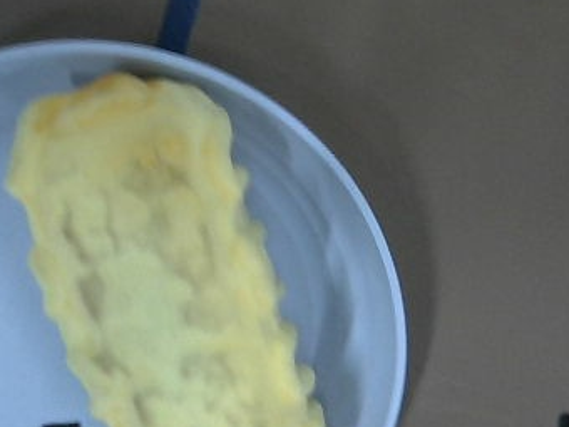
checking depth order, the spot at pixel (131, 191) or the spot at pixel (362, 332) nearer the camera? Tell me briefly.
The spot at pixel (131, 191).

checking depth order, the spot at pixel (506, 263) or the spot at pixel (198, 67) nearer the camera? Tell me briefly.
The spot at pixel (198, 67).

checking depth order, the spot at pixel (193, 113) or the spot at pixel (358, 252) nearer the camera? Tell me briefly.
The spot at pixel (193, 113).

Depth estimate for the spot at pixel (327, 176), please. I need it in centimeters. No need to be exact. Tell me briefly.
Roughly 24 cm.

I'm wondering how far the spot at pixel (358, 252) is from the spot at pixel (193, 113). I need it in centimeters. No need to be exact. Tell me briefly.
roughly 7 cm

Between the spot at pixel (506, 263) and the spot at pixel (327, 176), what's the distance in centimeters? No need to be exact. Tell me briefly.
Roughly 7 cm.

